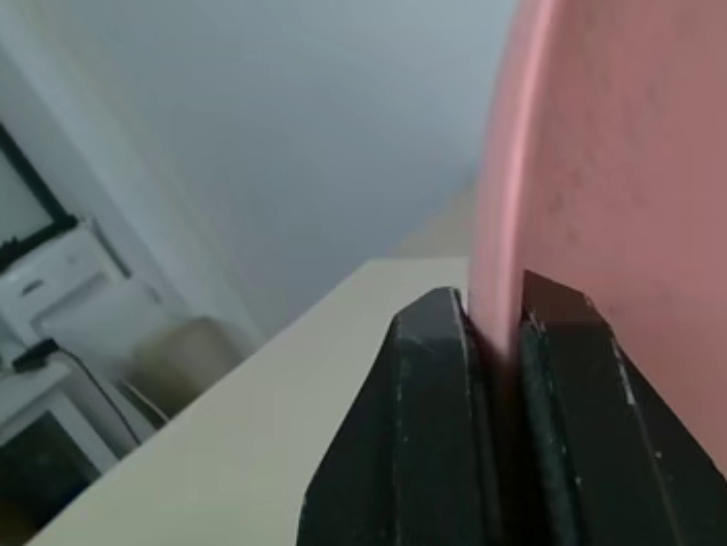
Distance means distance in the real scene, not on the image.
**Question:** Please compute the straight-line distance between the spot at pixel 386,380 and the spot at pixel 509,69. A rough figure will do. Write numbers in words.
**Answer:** Three centimetres

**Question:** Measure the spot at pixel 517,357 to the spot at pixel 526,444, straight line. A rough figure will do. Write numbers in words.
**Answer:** One centimetre

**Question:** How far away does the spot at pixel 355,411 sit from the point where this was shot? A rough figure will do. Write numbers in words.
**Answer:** Seven centimetres

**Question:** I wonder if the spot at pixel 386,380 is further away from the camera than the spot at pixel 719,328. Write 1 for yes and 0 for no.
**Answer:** 0

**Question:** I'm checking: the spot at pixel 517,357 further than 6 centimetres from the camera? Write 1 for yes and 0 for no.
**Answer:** 1

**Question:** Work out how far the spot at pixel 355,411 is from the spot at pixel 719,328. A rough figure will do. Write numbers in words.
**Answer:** Seven centimetres

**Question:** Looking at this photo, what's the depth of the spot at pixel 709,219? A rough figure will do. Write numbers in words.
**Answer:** Eleven centimetres

